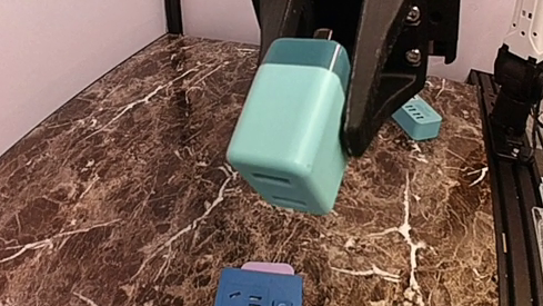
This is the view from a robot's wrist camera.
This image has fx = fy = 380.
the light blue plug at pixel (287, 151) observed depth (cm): 9.9
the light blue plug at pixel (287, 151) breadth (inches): 1.1
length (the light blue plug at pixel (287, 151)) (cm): 5.4
